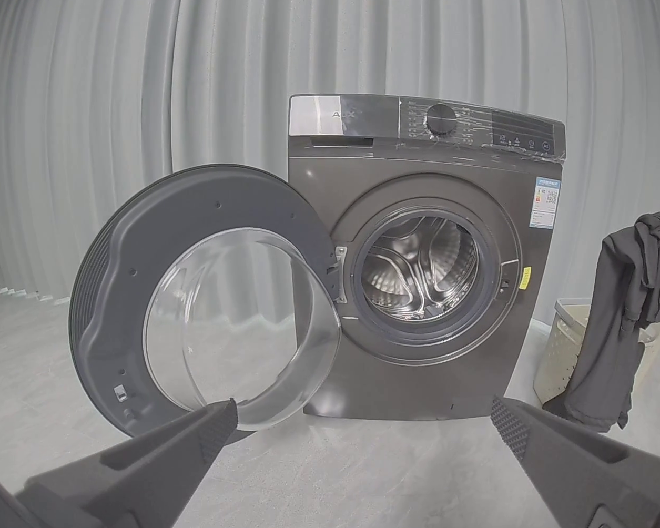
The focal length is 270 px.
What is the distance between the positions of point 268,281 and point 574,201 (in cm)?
131.9

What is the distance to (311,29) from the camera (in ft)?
2.745

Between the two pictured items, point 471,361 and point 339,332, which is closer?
point 339,332

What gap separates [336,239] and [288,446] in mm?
576

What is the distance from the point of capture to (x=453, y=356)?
2.055 ft

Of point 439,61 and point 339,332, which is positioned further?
point 439,61

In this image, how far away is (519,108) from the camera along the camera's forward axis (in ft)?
2.739

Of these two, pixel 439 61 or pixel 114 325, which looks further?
pixel 439 61

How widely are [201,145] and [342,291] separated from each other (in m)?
0.874

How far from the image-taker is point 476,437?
64.3 cm

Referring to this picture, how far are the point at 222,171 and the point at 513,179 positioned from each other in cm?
53.6

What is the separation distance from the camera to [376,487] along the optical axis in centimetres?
54.1

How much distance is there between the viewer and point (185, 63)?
895 millimetres

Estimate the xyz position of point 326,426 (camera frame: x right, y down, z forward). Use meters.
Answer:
(-0.018, 0.478, 0.734)

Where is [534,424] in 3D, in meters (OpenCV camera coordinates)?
(0.062, 0.050, 0.063)

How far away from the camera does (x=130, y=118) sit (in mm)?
989

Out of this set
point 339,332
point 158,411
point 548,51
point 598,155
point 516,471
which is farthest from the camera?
point 598,155

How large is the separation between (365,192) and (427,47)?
2.566 ft

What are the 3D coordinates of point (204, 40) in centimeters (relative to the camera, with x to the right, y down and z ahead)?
(-53.0, -89.4, 86.7)

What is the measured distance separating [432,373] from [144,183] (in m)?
1.333

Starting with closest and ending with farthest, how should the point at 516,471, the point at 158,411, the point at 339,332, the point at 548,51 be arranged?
the point at 158,411 < the point at 339,332 < the point at 516,471 < the point at 548,51

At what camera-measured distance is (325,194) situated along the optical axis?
1.779 ft

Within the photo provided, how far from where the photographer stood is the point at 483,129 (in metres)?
0.448
